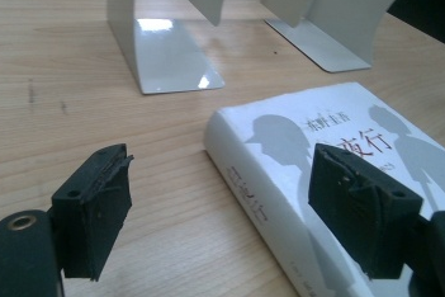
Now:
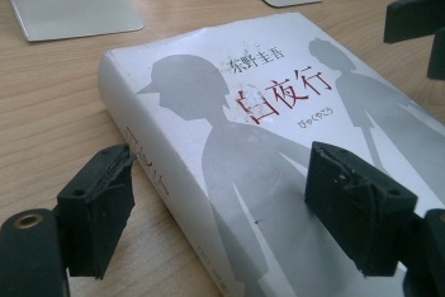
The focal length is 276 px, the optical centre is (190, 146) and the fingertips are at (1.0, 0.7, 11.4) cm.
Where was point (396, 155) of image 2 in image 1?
out of view
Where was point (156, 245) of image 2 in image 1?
[240, 265]
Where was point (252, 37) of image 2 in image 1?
[323, 103]
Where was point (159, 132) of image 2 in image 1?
[263, 172]
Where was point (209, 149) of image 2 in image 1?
[301, 187]
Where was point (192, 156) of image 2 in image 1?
[290, 192]
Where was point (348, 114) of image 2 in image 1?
[407, 170]
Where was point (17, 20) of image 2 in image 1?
[135, 77]
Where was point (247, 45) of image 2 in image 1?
[320, 109]
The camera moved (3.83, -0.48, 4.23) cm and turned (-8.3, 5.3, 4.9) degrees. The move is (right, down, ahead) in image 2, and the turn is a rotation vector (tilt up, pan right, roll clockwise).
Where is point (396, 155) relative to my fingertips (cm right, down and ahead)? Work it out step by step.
In image 1: out of view, so can't triangulate
Estimated depth ≈ 11.6 cm
Right of the camera = (x - centre x) * depth / focal length = (396 - 190) * 11.6 / 276 = 8.7 cm
Down from the camera = (y - centre y) * depth / focal length = (155 - 146) * 11.6 / 276 = 0.4 cm
From the fingertips = (right, down, depth) - fingertips = (8.7, 0.4, 11.6) - (1.0, 0.7, 11.4) = (7.7, -0.3, 0.2) cm
Is that point where the fingertips would close? no
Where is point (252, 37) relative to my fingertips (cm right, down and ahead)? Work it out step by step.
In image 1: (323, 103)
Lens distortion: small
With the camera's turn undone = (323, 103) rotated by (8.3, -5.3, -4.9) degrees = (291, 53)
Parallax in x = 291 - 252 = 39 px
Pixels from centre = 291 - 190 = 101 px
Depth = (focal length * move right - pixels from centre * move ahead) / parallax = (276 * 3.83 - 101 * 4.23) / 39 = (1057.08 - 427.23) / 39 = 629.85 / 39 = 16.2 cm
Right of the camera = (x - centre x) * depth / focal length = (252 - 190) * 16.2 / 276 = 3.6 cm
Down from the camera = (y - centre y) * depth / focal length = (37 - 146) * 16.2 / 276 = -6.4 cm
From the fingertips = (right, down, depth) - fingertips = (3.6, -6.4, 16.2) - (1.0, 0.7, 11.4) = (2.6, -7.1, 4.8) cm
Is that point where the fingertips would close? no
